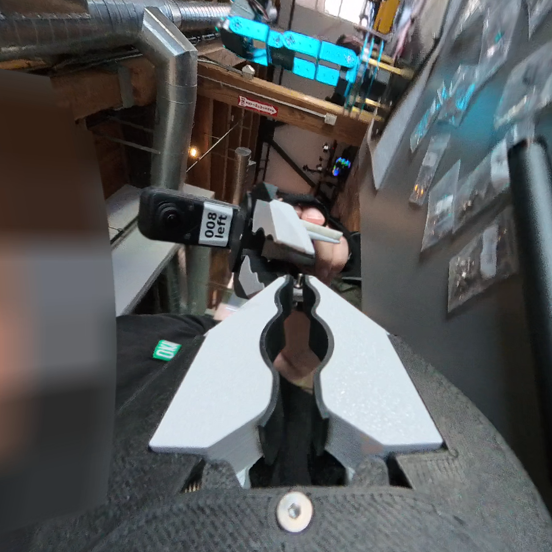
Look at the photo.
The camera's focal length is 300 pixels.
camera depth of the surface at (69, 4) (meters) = 1.987
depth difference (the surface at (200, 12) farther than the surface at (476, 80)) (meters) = 3.507
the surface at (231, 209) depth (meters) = 0.304
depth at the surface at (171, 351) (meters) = 0.399
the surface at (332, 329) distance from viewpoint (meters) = 0.095
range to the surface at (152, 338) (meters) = 0.415
